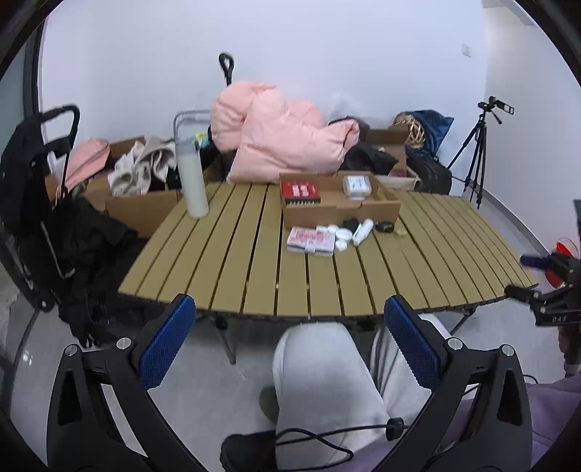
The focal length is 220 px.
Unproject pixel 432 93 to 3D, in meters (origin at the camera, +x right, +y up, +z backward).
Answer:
(0.889, 0.854, -0.970)

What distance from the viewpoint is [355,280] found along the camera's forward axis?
0.423 meters

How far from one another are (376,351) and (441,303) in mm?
166

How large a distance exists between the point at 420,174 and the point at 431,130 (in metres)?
0.393

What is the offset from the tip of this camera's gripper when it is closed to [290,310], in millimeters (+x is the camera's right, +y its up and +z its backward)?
(4, -103, -238)

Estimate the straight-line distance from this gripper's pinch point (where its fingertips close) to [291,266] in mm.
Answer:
327

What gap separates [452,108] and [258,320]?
5.295 ft

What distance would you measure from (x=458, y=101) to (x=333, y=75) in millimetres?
888

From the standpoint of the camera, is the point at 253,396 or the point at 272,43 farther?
the point at 272,43

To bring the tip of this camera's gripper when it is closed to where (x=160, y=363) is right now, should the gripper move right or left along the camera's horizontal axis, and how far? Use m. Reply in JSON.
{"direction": "left", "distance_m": 0.049}

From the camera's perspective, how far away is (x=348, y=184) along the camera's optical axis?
26.54 inches

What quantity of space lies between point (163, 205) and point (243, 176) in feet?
1.052

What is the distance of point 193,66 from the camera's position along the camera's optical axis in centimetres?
90.8

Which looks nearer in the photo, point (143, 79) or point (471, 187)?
point (143, 79)

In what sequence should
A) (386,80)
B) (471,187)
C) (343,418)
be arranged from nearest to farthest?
(343,418)
(386,80)
(471,187)

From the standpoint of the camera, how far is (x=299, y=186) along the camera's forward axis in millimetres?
678

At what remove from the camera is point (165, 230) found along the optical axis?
1.808 ft

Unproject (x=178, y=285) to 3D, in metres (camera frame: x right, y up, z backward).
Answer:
(-0.221, -0.110, -0.401)

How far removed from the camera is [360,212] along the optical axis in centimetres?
54.6

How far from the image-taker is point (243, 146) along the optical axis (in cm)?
70.6

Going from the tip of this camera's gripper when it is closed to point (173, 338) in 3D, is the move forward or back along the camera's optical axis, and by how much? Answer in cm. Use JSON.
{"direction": "back", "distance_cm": 5.3}

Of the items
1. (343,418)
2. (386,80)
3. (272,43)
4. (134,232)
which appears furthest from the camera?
(386,80)

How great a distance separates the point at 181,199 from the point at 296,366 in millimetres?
623

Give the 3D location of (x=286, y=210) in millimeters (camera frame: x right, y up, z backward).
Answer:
(-4, 50, -523)

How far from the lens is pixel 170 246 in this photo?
0.498m

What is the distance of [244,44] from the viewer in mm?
860
